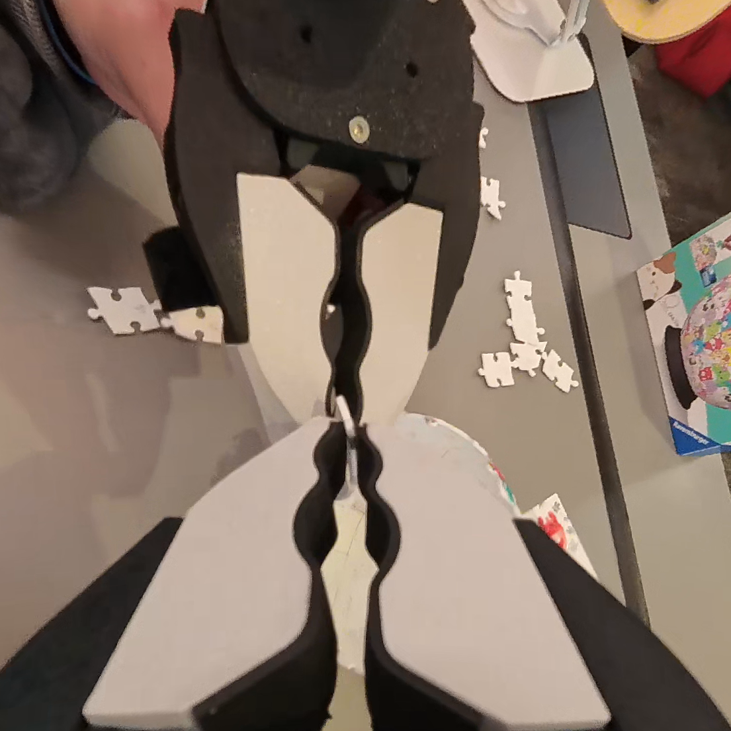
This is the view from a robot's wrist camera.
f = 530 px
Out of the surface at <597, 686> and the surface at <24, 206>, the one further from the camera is the surface at <24, 206>.
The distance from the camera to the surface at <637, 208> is 612 millimetres.
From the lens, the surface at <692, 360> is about 504 millimetres away.
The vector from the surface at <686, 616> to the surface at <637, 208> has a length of 414 millimetres.
